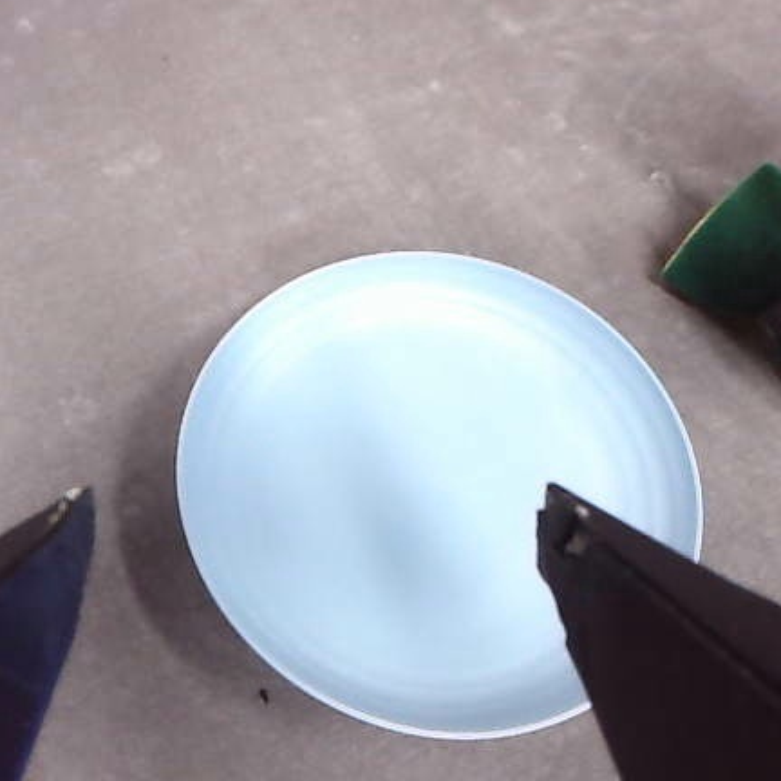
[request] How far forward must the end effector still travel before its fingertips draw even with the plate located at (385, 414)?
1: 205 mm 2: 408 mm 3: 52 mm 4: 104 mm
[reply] 1: 205 mm
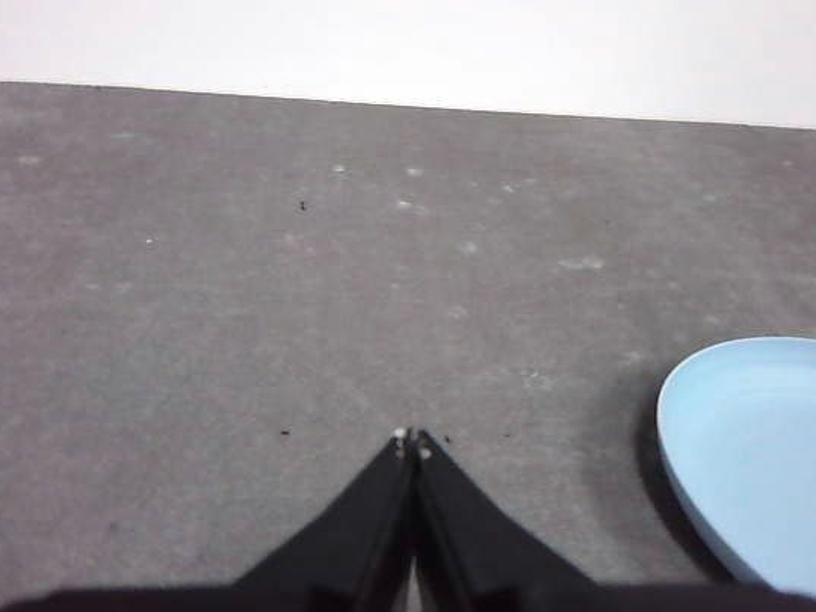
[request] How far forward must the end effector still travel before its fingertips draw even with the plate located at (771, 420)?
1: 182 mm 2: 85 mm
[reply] 1: 182 mm
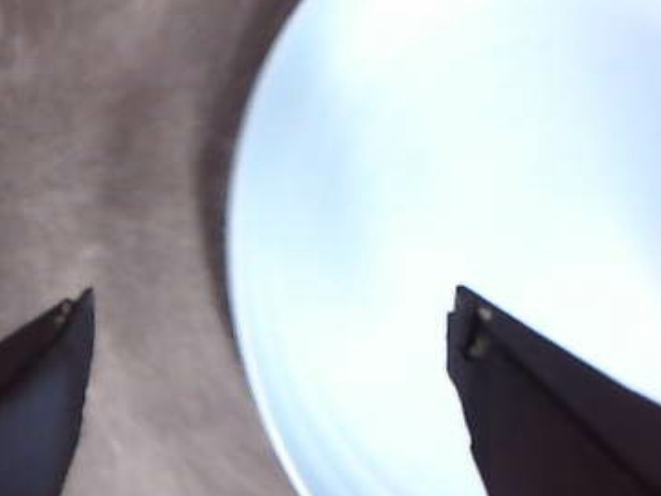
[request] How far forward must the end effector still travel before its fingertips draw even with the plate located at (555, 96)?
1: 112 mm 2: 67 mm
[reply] 1: 112 mm
